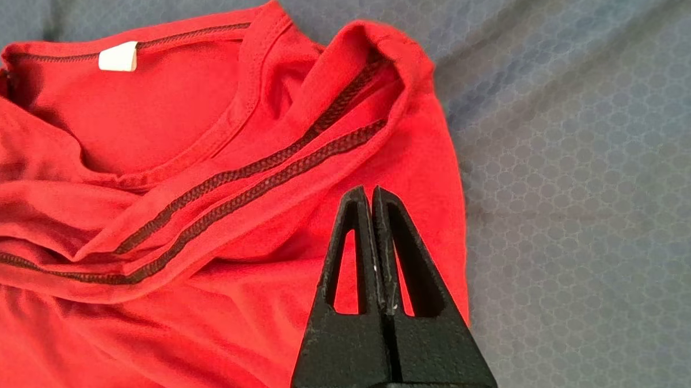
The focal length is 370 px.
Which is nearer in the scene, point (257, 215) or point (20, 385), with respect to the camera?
point (257, 215)

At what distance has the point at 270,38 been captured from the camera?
19.4cm

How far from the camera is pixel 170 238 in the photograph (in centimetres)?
21.1

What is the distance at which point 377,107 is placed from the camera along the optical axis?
176 mm

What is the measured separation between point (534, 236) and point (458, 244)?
1.63 inches

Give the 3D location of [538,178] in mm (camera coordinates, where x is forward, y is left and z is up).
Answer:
(188, -97, 8)

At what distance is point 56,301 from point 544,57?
325 mm

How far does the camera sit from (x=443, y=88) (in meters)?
0.196

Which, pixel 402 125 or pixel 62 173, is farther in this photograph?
pixel 62 173

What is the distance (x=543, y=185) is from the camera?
0.188 meters

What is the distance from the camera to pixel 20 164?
0.819ft

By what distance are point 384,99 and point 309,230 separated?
0.077 metres

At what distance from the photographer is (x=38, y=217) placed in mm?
248

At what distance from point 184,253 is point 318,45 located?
0.134 m

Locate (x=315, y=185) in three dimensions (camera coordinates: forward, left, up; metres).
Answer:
(0.178, 0.014, 0.004)

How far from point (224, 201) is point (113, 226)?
8.1 cm

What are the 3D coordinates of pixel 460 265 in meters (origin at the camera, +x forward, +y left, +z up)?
(0.189, -0.058, -0.036)

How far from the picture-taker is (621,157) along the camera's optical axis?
0.583ft

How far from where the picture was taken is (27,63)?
0.777 ft

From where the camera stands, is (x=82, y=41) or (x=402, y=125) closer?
(x=402, y=125)

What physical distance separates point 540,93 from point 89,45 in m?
0.262
